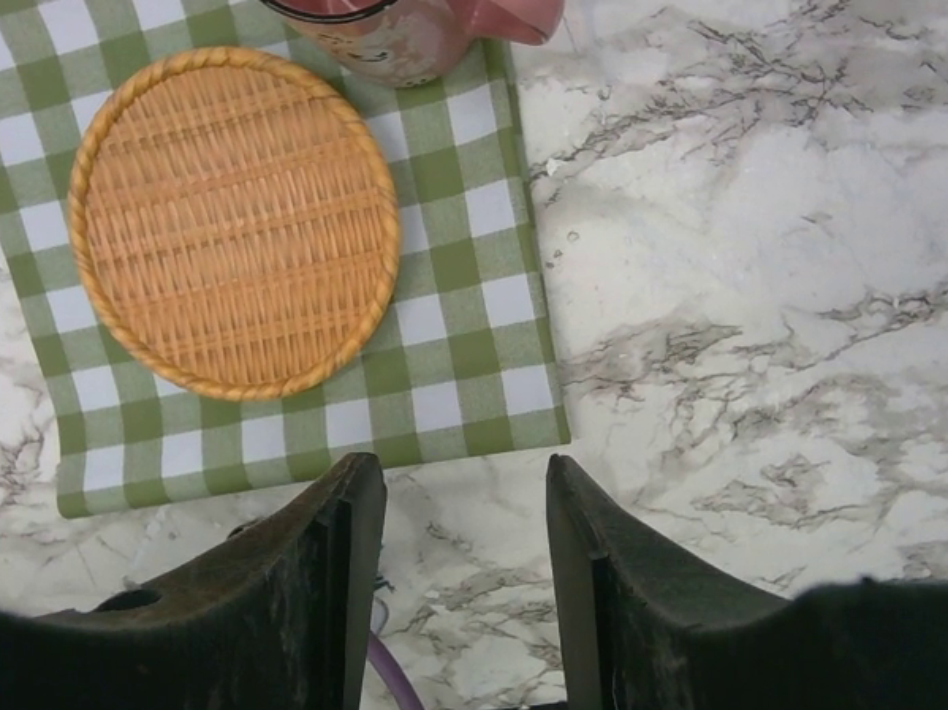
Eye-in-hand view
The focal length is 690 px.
left or right from the jaws to the pink mug = left
approach-axis distance from fingertips to the pink mug = 196 millimeters
